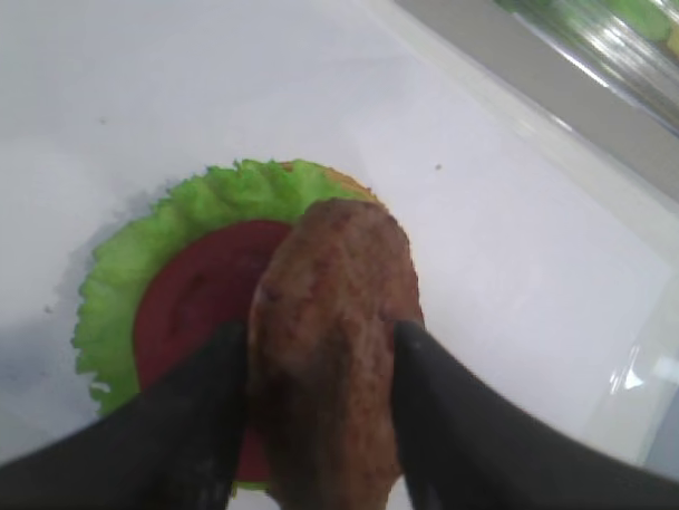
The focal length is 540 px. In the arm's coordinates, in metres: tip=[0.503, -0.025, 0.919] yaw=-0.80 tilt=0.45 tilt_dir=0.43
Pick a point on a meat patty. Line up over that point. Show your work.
Meat patty: pixel (328, 374)
Spot straight below the gripper: (323, 362)
Offset right in the image ≈ -0.001 m
Offset up in the image ≈ -0.001 m
Image right, in the arm's axes = (cos(yaw), sin(yaw)) = (cos(-0.80), sin(-0.80)) = (0.697, -0.717)
Image up, in the arm's axes = (-sin(yaw), cos(yaw)) = (0.717, 0.697)
Move = offset right * image right + offset up * image up = -0.001 * (0.697, -0.717) + (-0.001) * (0.717, 0.697) = (-0.001, 0.000) m
Target = tip + move = (0.503, -0.025) + (-0.001, 0.000) = (0.502, -0.025) m
Distance to move = sqrt((-0.001)^2 + 0.000^2) = 0.001 m
Already lined up (within 0.02 m)? 0.001 < 0.02, so yes
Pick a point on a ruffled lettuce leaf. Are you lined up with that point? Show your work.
Ruffled lettuce leaf: pixel (149, 251)
Spot straight below the gripper: (323, 362)
Offset right in the image ≈ -0.047 m
Offset up in the image ≈ 0.026 m
Image right, in the arm's axes = (cos(yaw), sin(yaw)) = (cos(-0.80), sin(-0.80)) = (0.697, -0.717)
Image up, in the arm's axes = (-sin(yaw), cos(yaw)) = (0.717, 0.697)
Move = offset right * image right + offset up * image up = -0.047 * (0.697, -0.717) + 0.026 * (0.717, 0.697) = (-0.014, 0.052) m
Target = tip + move = (0.503, -0.025) + (-0.014, 0.052) = (0.489, 0.027) m
Distance to move = sqrt((-0.014)^2 + 0.052^2) = 0.054 m
Lined up (within 0.02 m)? 0.054 >= 0.02, so no
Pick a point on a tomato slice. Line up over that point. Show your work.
Tomato slice: pixel (194, 302)
Spot straight below the gripper: (323, 362)
Offset right in the image ≈ -0.033 m
Offset up in the image ≈ 0.009 m
Image right, in the arm's axes = (cos(yaw), sin(yaw)) = (cos(-0.80), sin(-0.80)) = (0.697, -0.717)
Image up, in the arm's axes = (-sin(yaw), cos(yaw)) = (0.717, 0.697)
Move = offset right * image right + offset up * image up = -0.033 * (0.697, -0.717) + 0.009 * (0.717, 0.697) = (-0.017, 0.030) m
Target = tip + move = (0.503, -0.025) + (-0.017, 0.030) = (0.486, 0.005) m
Distance to move = sqrt((-0.017)^2 + 0.030^2) = 0.034 m
Already lined up (within 0.02 m)? 0.034 >= 0.02, so no
